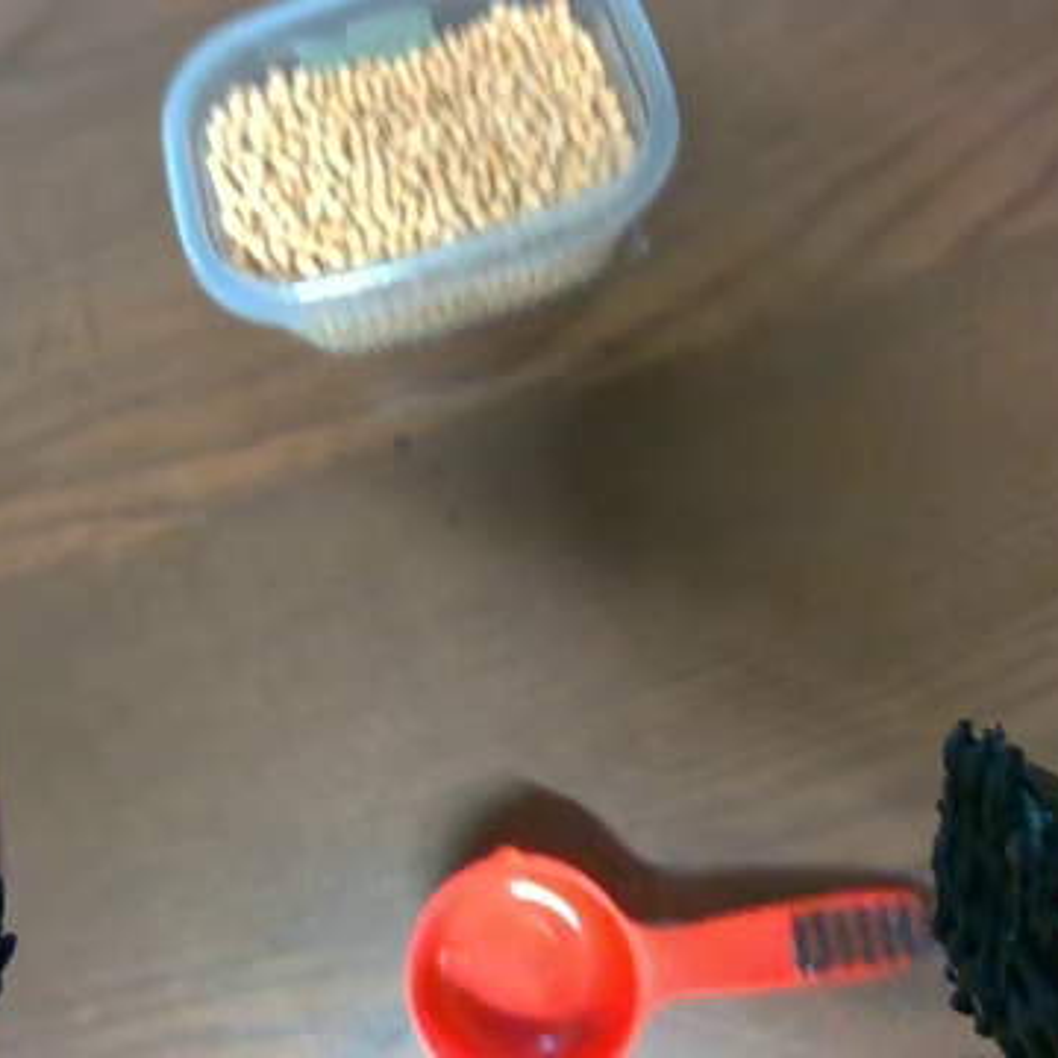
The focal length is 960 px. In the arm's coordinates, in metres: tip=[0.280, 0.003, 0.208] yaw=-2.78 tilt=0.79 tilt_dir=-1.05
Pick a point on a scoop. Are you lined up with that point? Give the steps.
Scoop: at (542, 974)
Spot straight below the gripper: (539, 874)
Error right in the image ≈ -0.001 m
Error up in the image ≈ -0.028 m
Image right, in the arm's axes = (cos(yaw), sin(yaw)) = (cos(-2.78), sin(-2.78)) = (-0.935, -0.354)
Image up, in the arm's axes = (-sin(yaw), cos(yaw)) = (0.354, -0.935)
Move = error right · image right + error up · image up = -0.001 · (-0.935, -0.354) + (-0.028) · (0.354, -0.935) = (-0.009, 0.027) m
New position = tip + move = (0.280, 0.003) + (-0.009, 0.027) = (0.271, 0.030) m
Length of the move = √((-0.009)² + 0.027²) = 0.028 m
Lined up (within 0.02 m)? 0.028 ≥ 0.02, so no
